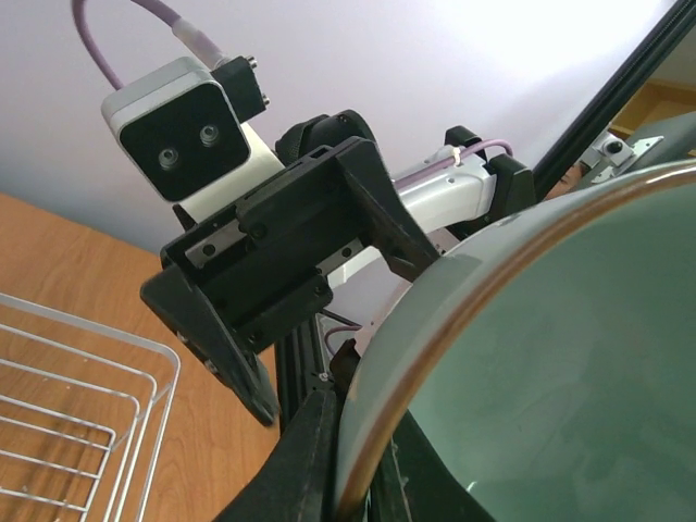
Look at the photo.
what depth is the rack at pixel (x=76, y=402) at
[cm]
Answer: About 43.7 centimeters.
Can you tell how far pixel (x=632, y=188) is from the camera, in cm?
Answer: About 7.1 centimeters.
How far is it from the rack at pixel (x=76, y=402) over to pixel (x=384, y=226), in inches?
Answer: About 16.6 inches.
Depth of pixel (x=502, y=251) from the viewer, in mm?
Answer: About 70 millimeters.
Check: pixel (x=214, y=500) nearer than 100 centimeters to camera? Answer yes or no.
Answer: Yes.
